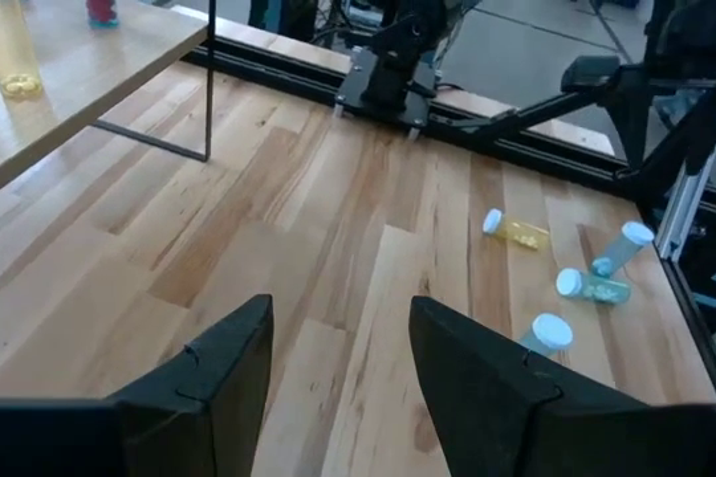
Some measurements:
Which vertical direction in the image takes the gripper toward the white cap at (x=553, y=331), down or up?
Down

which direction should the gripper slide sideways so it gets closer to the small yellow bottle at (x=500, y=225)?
Right

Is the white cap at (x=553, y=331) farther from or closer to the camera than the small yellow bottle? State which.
Closer

